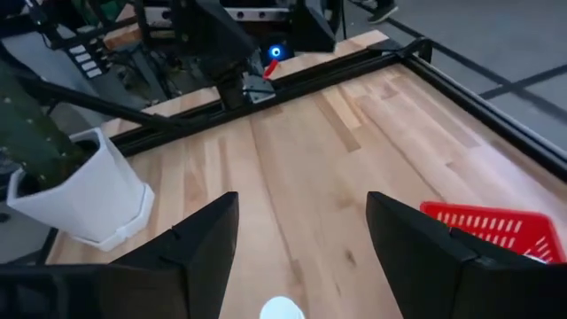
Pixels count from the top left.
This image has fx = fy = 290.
> how should u move the fingers to reach the basket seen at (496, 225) (side, height, depth)
Right: 20.9 centimeters, down: 11.3 centimeters, forward: 15.5 centimeters
> Figure out whether the pot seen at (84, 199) lies left or right of the hand.
Left
> Robot self-check: advance 9 centimeters in gripper direction; still short of the pot?
Yes
